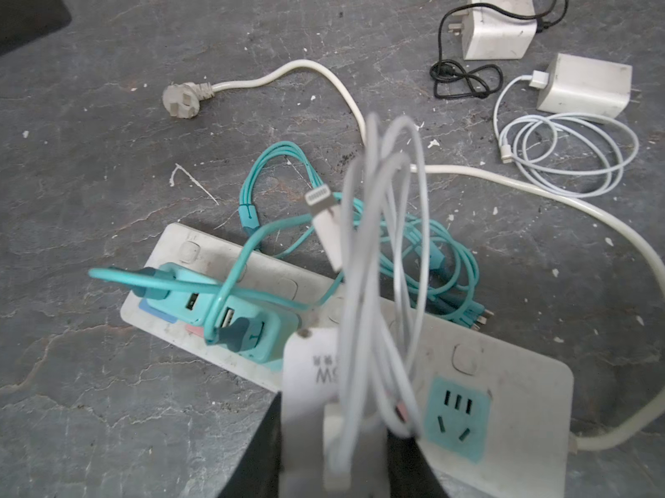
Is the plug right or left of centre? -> left
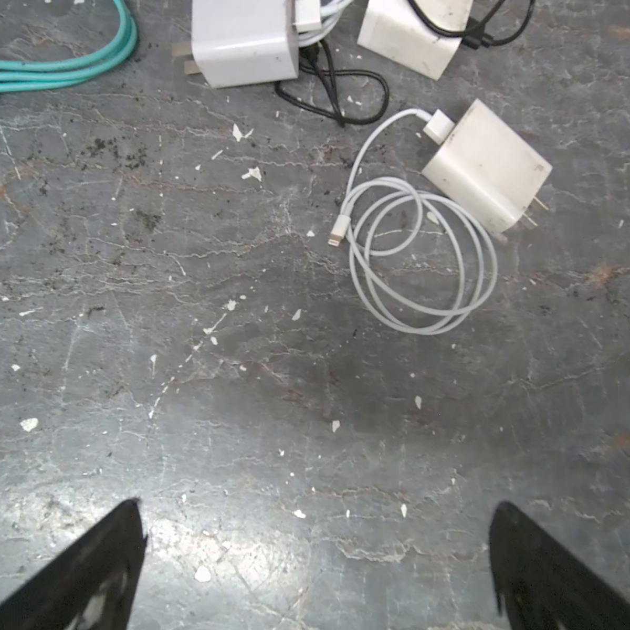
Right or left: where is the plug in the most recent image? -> right
